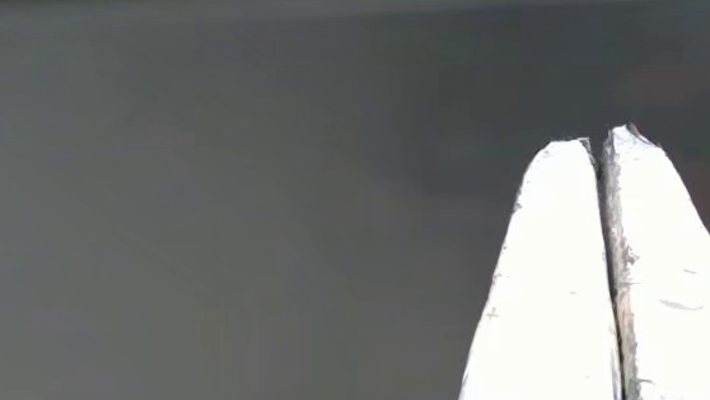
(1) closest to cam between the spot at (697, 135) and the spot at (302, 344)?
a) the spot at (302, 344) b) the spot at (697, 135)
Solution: b
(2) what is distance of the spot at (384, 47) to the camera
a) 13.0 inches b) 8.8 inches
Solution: b
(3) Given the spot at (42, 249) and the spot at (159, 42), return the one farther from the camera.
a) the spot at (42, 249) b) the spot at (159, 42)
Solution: a
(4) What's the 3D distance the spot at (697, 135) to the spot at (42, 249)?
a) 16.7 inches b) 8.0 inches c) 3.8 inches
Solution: b
